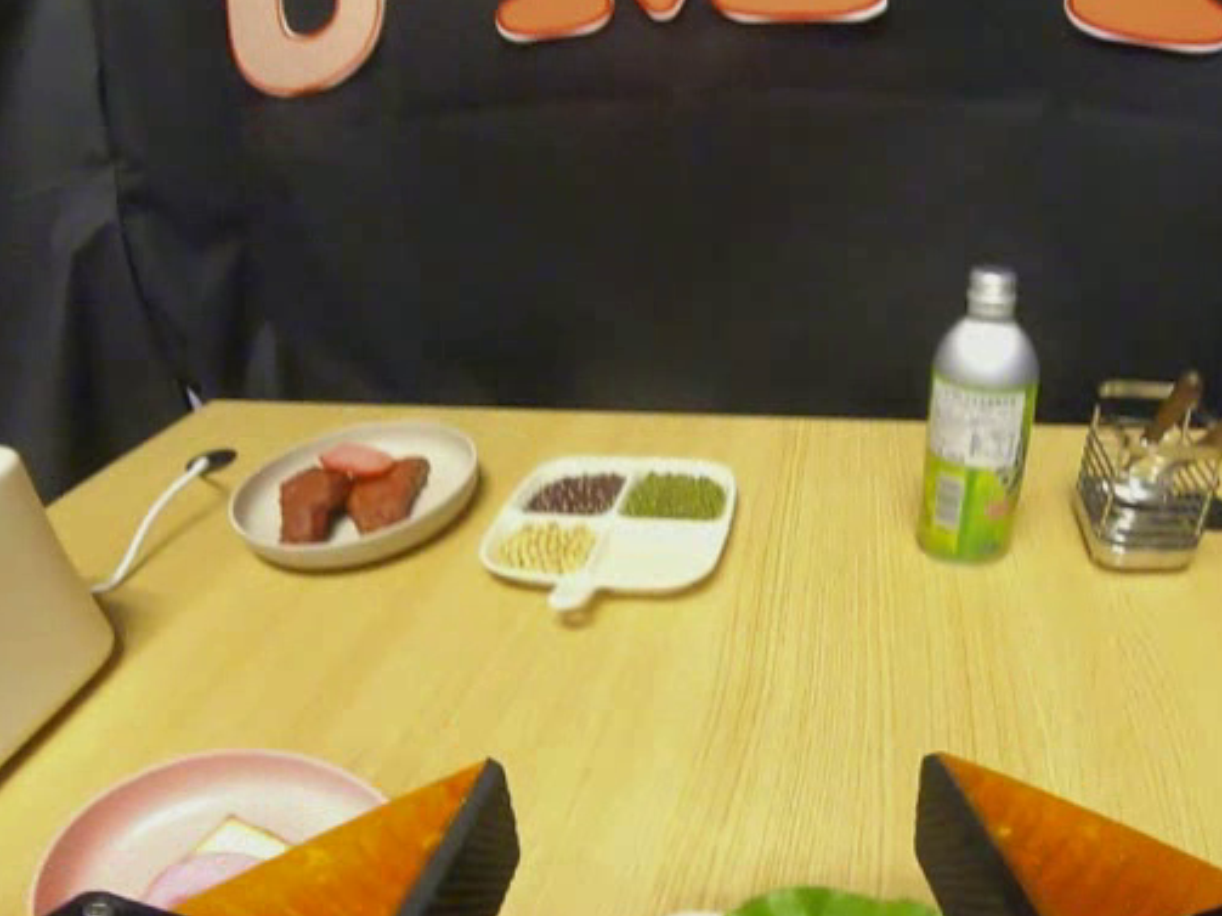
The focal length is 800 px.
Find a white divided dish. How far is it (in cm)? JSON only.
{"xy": [654, 555], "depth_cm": 47.7}
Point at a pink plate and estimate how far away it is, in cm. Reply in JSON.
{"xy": [287, 790], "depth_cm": 29.5}
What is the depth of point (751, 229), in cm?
70.8
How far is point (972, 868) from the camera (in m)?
0.10
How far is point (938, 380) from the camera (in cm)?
43.0
